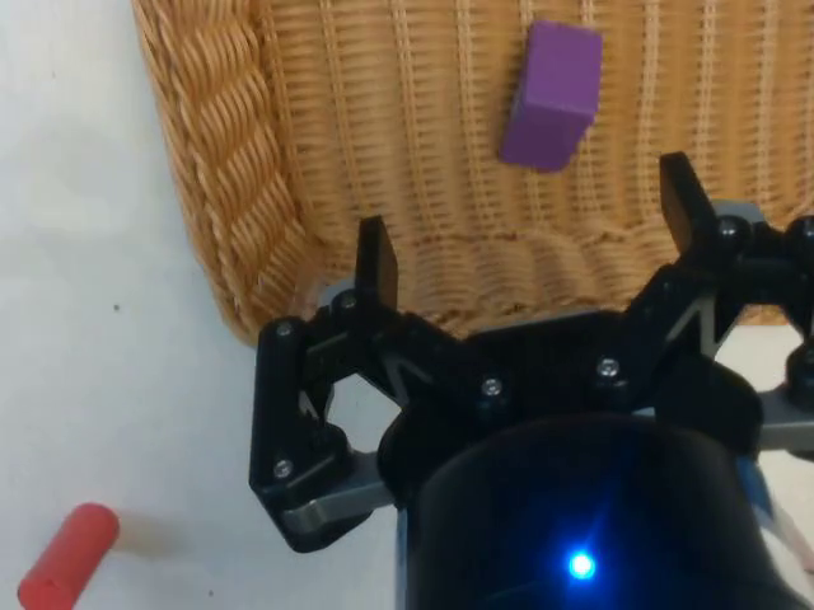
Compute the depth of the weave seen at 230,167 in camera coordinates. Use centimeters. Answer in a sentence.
From the viewpoint of this photo, the weave seen at 230,167 is 30.4 cm away.
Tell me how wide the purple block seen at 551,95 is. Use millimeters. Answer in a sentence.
The true width of the purple block seen at 551,95 is 32 mm.
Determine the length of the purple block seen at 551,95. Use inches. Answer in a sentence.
The longest side of the purple block seen at 551,95 is approximately 2.3 in.
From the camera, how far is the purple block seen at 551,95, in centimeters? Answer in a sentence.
The purple block seen at 551,95 lies at roughly 30.1 cm from the camera.
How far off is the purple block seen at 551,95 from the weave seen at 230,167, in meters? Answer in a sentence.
As the crow flies, the weave seen at 230,167 to the purple block seen at 551,95 is 0.128 m.
